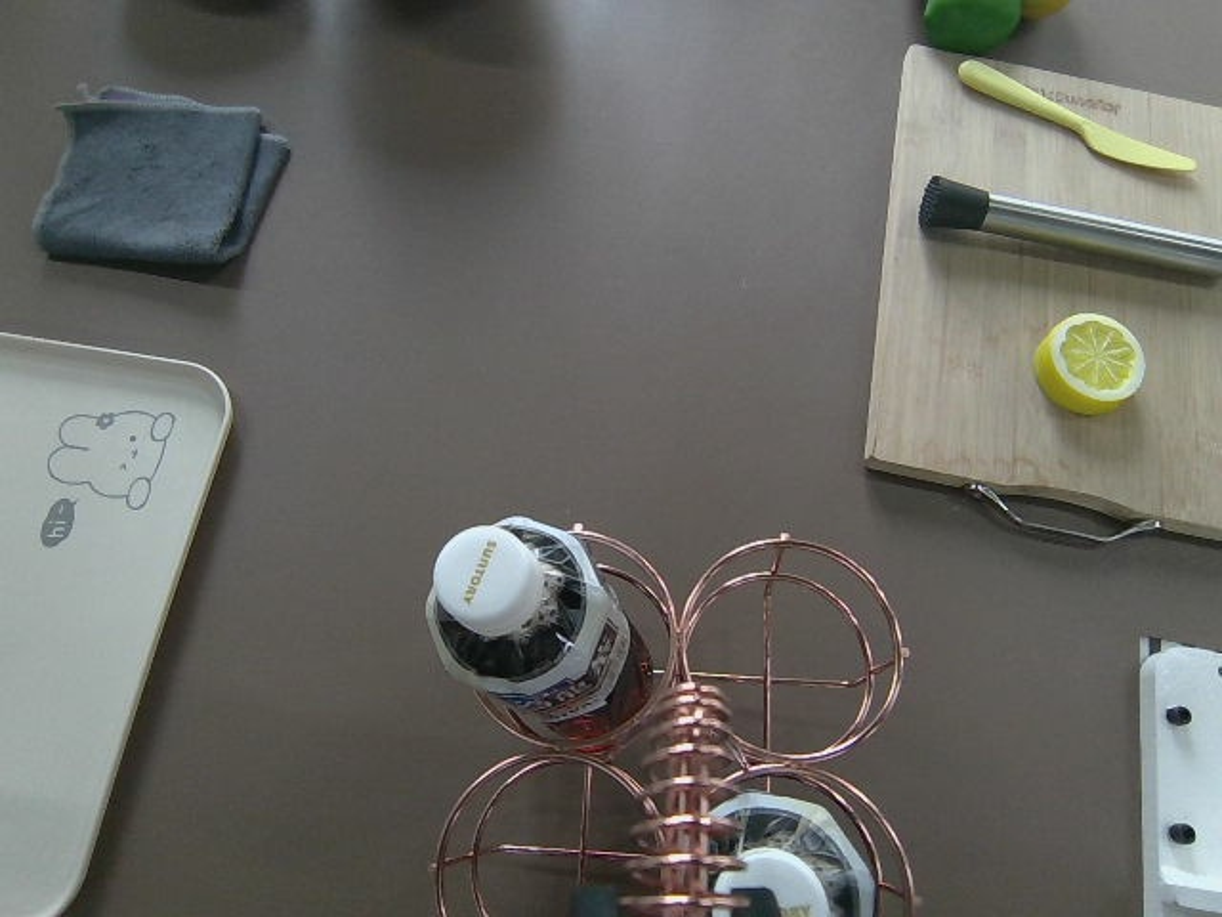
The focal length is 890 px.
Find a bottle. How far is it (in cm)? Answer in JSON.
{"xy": [566, 682], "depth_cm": 33.1}
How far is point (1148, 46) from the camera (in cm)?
67.3
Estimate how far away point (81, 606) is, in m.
0.479
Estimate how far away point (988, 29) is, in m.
0.636
